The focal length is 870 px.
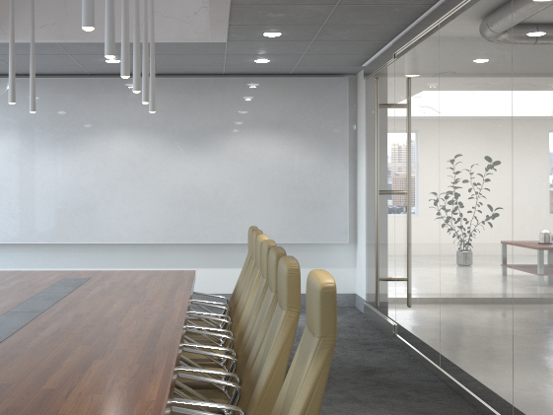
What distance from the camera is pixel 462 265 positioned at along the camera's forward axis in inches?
299

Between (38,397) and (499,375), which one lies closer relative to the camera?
(38,397)

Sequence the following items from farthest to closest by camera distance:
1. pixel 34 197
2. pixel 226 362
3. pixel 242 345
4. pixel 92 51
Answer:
pixel 34 197 → pixel 92 51 → pixel 226 362 → pixel 242 345

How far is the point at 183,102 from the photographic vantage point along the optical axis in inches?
509

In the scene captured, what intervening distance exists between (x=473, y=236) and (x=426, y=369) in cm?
200

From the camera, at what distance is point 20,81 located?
12.7 metres

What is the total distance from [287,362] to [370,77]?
8018 millimetres

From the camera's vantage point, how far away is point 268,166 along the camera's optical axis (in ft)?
42.8

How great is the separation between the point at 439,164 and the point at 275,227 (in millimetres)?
4989

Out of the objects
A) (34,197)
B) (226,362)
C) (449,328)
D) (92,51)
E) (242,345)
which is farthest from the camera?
(34,197)

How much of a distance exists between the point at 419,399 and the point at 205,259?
6209 millimetres

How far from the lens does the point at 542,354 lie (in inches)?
229

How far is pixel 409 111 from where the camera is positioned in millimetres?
9580

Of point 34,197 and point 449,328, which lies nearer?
point 449,328

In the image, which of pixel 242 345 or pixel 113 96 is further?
pixel 113 96

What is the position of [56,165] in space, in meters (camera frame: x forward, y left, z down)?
(12.80, 3.27, -0.63)

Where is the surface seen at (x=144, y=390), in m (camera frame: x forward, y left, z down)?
(3.75, 0.57, 0.79)

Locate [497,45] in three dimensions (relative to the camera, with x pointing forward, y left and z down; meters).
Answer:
(6.66, -1.65, -1.21)

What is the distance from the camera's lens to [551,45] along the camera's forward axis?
5.62 meters

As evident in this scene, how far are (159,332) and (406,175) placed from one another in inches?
199

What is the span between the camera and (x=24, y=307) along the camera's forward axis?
638 cm

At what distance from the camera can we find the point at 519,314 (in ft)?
20.4

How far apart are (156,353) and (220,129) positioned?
8580 millimetres
